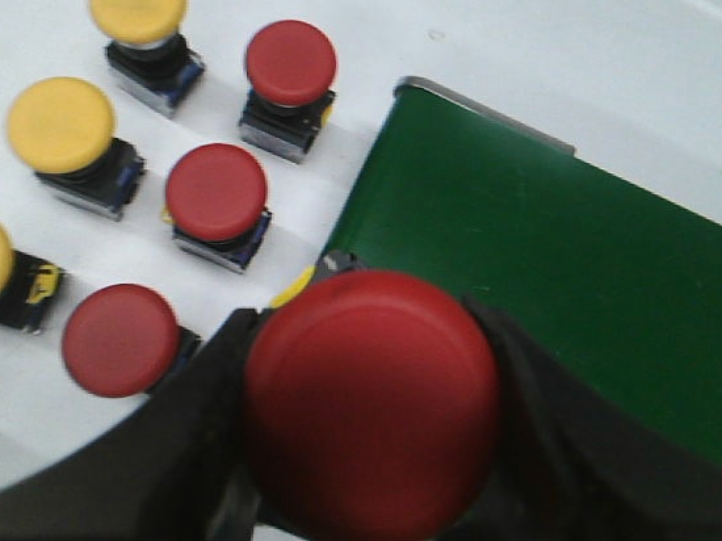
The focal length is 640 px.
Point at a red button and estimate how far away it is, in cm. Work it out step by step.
Location: (292, 62)
Edge pixels: (246, 63), (335, 63)
Size in the image = 335 - 246 = 89 px
Real size ≈ 3.6 cm
Distance = focal length · real size / size in the image = 640 · 3.6 / 89 = 25.9 cm
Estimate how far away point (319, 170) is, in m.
0.329
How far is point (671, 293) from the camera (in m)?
0.264
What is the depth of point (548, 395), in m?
0.088
